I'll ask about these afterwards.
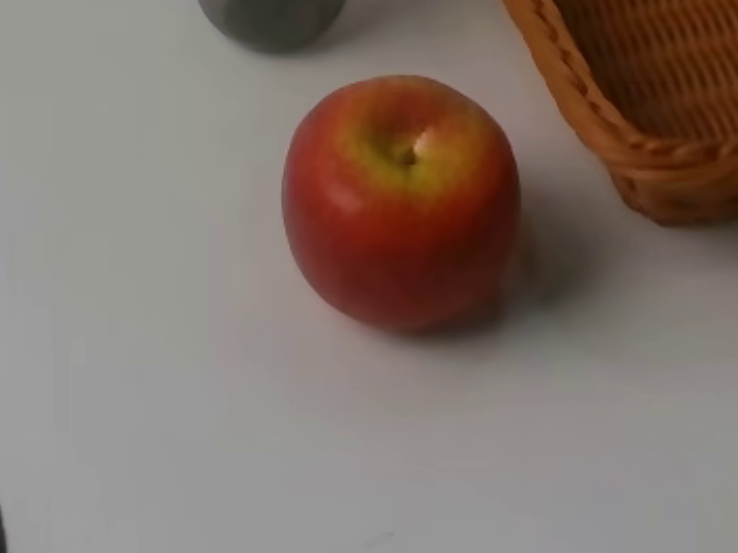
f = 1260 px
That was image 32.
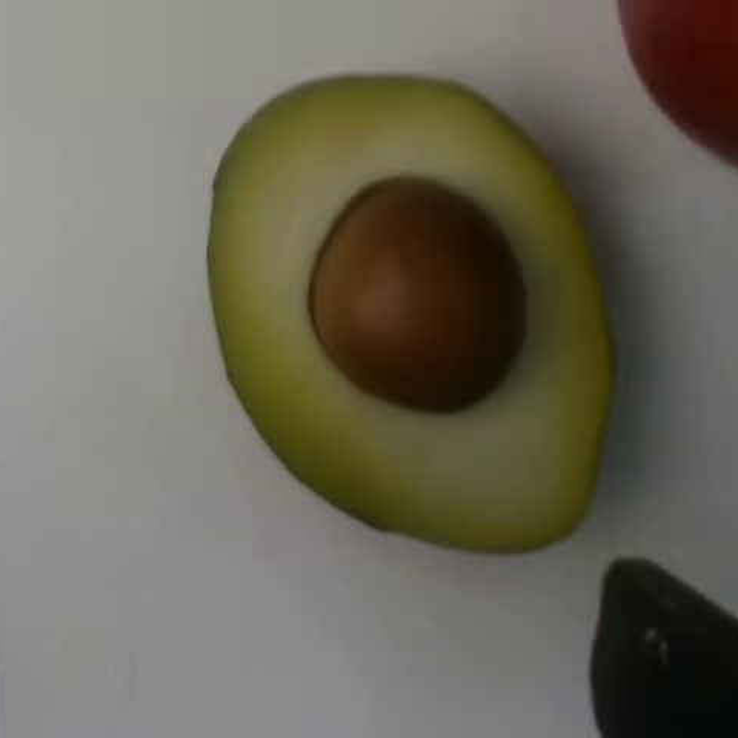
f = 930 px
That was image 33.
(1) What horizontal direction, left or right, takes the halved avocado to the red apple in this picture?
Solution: Right.
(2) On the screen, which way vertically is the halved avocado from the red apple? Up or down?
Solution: Down.
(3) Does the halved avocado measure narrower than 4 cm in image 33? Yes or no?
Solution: No.
